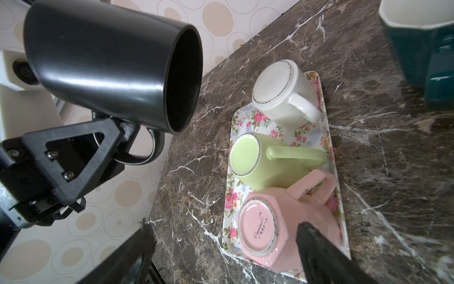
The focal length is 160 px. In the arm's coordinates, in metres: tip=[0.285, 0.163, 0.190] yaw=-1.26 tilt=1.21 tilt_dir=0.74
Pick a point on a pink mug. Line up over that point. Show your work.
Pink mug: pixel (275, 208)
Going straight down, the gripper lands at: (286, 236)
Offset right in the picture ≈ -0.007 m
Offset up in the picture ≈ 0.021 m
Picture right, in the arm's axes = (cos(yaw), sin(yaw)) = (cos(-1.26), sin(-1.26)) = (0.306, -0.952)
Picture up, in the arm's axes = (-sin(yaw), cos(yaw)) = (0.952, 0.306)
Move = offset right × picture right + offset up × picture up = -0.007 × (0.306, -0.952) + 0.021 × (0.952, 0.306) = (0.018, 0.013) m
New position = tip + move = (0.285, 0.163) + (0.018, 0.013) = (0.303, 0.176) m
Length of the move = √(0.018² + 0.013²) = 0.022 m
Lined up before the move (within 0.02 m)? 0.022 ≥ 0.02, so no
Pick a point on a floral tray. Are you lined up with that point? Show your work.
Floral tray: pixel (249, 120)
Going straight down, the gripper lands at: (286, 236)
Offset right in the picture ≈ -0.107 m
Offset up in the picture ≈ 0.232 m
Picture right, in the arm's axes = (cos(yaw), sin(yaw)) = (cos(-1.26), sin(-1.26)) = (0.306, -0.952)
Picture up, in the arm's axes = (-sin(yaw), cos(yaw)) = (0.952, 0.306)
Move = offset right × picture right + offset up × picture up = -0.107 × (0.306, -0.952) + 0.232 × (0.952, 0.306) = (0.188, 0.173) m
New position = tip + move = (0.285, 0.163) + (0.188, 0.173) = (0.473, 0.336) m
Length of the move = √(0.188² + 0.173²) = 0.255 m
Lined up (within 0.02 m)? 0.255 ≥ 0.02, so no
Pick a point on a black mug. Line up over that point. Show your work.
Black mug: pixel (115, 59)
Going straight down, the gripper lands at: (286, 236)
Offset right in the picture ≈ -0.010 m
Offset up in the picture ≈ 0.083 m
Picture right, in the arm's axes = (cos(yaw), sin(yaw)) = (cos(-1.26), sin(-1.26)) = (0.306, -0.952)
Picture up, in the arm's axes = (-sin(yaw), cos(yaw)) = (0.952, 0.306)
Move = offset right × picture right + offset up × picture up = -0.010 × (0.306, -0.952) + 0.083 × (0.952, 0.306) = (0.076, 0.035) m
New position = tip + move = (0.285, 0.163) + (0.076, 0.035) = (0.361, 0.198) m
Length of the move = √(0.076² + 0.035²) = 0.084 m
Lined up before the move (within 0.02 m)? 0.084 ≥ 0.02, so no
